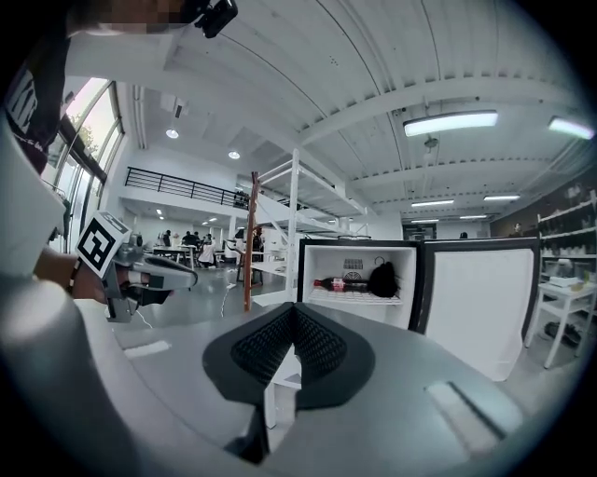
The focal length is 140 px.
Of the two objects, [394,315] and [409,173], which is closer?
[394,315]

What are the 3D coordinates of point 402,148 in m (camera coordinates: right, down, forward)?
(1.784, -1.451, 1.842)

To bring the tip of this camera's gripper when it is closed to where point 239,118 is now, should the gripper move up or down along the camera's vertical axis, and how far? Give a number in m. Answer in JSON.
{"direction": "up", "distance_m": 1.445}

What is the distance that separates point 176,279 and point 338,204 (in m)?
2.04

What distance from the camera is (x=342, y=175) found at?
2887 mm

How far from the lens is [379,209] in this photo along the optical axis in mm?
4173

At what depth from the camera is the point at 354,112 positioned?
128.7 cm

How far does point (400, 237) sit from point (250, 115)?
15.870 feet

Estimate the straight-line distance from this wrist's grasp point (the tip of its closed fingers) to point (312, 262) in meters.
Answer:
0.45

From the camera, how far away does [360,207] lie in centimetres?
225.4

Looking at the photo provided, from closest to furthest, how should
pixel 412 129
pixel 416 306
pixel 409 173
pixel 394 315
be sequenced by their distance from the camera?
pixel 416 306 < pixel 394 315 < pixel 412 129 < pixel 409 173

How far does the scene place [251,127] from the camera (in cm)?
149.2

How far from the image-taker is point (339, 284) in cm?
55.8

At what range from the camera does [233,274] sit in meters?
3.67

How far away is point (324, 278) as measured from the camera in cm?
65.3

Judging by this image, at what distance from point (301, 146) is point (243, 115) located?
921 millimetres

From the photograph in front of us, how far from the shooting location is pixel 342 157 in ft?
7.95

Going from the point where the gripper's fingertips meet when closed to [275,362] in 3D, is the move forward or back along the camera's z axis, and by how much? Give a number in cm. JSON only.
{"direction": "back", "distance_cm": 3.2}

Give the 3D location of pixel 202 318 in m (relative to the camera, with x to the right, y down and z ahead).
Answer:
(-1.144, 1.024, 1.371)

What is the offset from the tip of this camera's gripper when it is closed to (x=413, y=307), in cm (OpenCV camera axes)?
(39.0, 19.1, 24.7)

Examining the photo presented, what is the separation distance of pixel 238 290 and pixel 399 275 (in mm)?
2722

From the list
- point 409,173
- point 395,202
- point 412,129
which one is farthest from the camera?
point 395,202

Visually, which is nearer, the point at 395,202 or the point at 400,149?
the point at 400,149

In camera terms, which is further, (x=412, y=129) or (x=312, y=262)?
(x=412, y=129)

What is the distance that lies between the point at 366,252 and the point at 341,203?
1438 millimetres

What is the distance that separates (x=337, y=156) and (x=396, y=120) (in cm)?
120.1

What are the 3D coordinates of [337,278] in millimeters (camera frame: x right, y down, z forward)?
(174, 193, 585)
